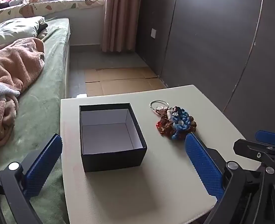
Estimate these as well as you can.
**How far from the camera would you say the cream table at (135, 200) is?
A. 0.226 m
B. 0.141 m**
A

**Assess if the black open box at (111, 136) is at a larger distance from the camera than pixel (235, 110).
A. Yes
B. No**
B

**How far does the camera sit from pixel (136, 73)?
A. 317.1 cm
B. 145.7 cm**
B

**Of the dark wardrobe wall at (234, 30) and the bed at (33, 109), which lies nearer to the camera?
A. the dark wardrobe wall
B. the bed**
B

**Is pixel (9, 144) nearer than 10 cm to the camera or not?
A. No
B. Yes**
A

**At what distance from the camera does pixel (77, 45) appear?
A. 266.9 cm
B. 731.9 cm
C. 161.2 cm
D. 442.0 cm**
C

